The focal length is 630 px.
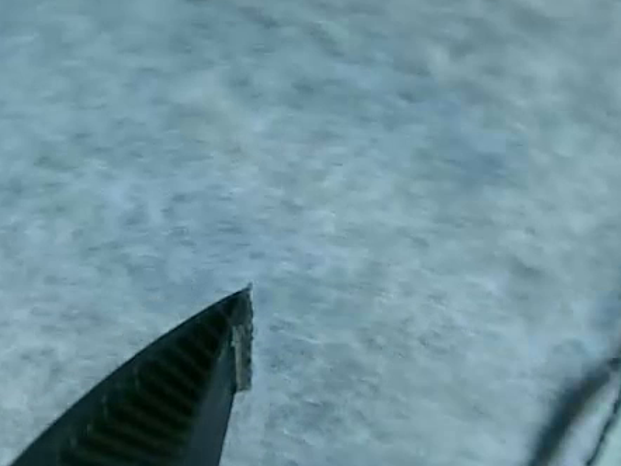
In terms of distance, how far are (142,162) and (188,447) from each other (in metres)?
0.075

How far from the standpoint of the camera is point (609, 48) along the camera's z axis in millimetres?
135

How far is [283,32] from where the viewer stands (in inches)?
5.41

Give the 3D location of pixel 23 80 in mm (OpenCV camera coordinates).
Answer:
(-65, -35, 142)

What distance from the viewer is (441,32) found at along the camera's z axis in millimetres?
135

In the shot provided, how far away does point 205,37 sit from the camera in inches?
5.42

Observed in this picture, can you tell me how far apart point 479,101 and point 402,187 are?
2.5cm

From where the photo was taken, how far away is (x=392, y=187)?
146 mm

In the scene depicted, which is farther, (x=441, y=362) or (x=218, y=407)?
(x=441, y=362)

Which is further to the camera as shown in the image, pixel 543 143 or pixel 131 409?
pixel 543 143

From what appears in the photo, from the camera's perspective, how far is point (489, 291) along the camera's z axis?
154 mm

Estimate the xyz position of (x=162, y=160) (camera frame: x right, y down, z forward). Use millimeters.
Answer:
(-35, -17, 147)

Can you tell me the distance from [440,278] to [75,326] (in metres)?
0.093

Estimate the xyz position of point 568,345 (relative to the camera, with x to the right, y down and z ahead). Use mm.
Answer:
(62, 27, 157)

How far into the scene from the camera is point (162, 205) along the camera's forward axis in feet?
0.493

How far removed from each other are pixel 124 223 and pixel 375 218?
0.060 meters

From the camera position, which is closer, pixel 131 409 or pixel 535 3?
pixel 131 409

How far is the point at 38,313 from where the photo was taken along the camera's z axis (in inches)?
6.34

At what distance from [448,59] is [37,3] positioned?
90 mm

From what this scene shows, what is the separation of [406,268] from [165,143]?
2.52 inches

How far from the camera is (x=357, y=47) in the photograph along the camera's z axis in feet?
0.451
